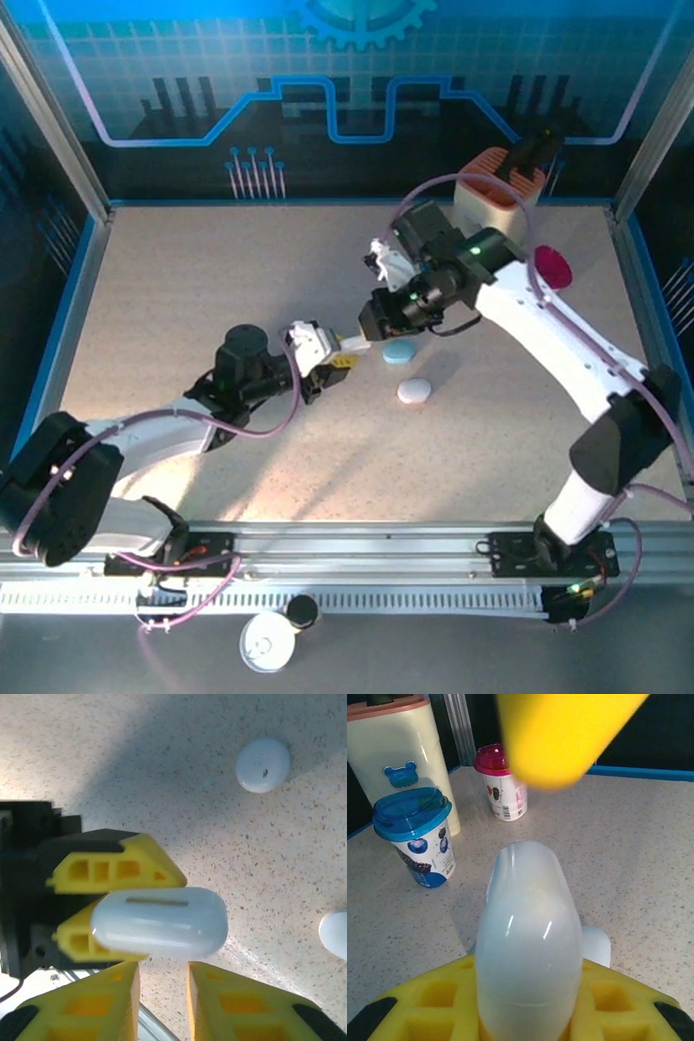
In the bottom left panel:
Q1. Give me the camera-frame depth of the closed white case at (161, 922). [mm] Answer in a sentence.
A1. The estimated depth of the closed white case at (161, 922) from the camera is 113 mm.

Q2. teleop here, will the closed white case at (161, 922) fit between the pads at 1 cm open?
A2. no

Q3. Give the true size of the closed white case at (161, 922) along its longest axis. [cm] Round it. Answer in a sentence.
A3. Physically, the closed white case at (161, 922) is about 6 cm in length.

